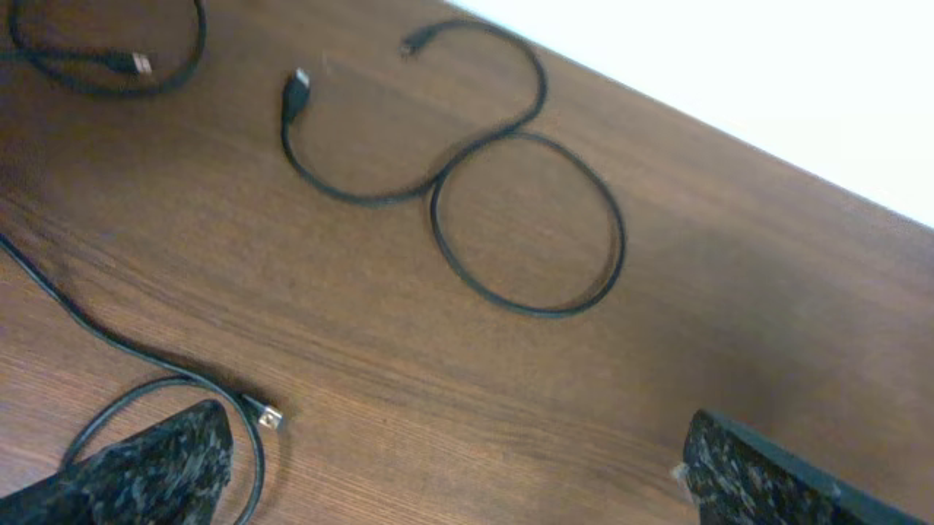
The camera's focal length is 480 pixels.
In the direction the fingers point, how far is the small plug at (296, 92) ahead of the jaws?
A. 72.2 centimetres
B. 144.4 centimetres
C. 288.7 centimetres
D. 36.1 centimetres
D
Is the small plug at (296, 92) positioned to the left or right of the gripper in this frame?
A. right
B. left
B
